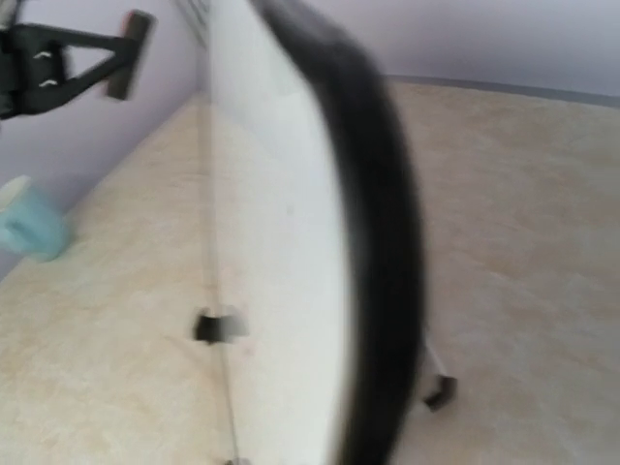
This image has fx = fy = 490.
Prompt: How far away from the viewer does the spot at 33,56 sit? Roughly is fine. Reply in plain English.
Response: The range from the camera to the spot at 33,56 is 31 centimetres.

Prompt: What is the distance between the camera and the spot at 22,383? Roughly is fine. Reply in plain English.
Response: From the lens, the spot at 22,383 is about 51 centimetres away.

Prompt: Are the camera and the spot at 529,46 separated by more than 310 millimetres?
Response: yep

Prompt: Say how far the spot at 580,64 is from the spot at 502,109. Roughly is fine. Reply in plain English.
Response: The actual distance between the spot at 580,64 and the spot at 502,109 is close to 9 centimetres.

